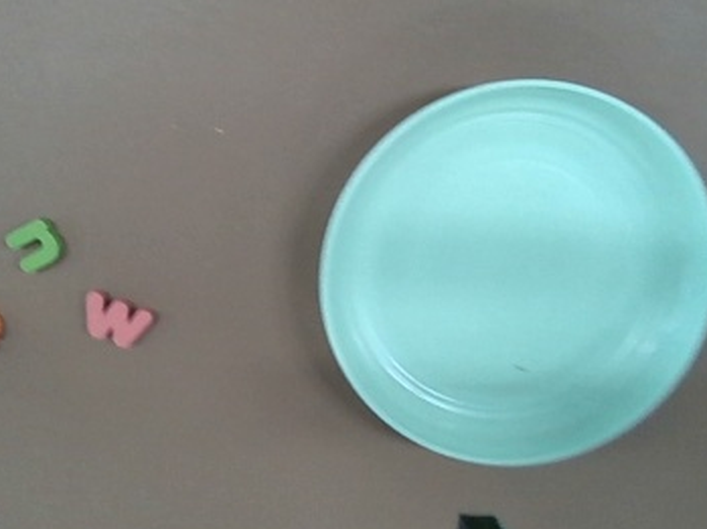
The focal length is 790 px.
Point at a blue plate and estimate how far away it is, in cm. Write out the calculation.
Position in the image: (519, 262)
Endpoints: (520, 82), (520, 463)
Span in the image = 463 − 82 = 381 px
True span ≈ 19.8 cm
Distance from the camera = focal length × true span / span in the image = 790 × 19.8 / 381 = 41.1 cm
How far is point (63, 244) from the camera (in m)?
0.418
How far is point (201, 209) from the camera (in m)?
0.413
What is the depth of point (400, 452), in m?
0.438
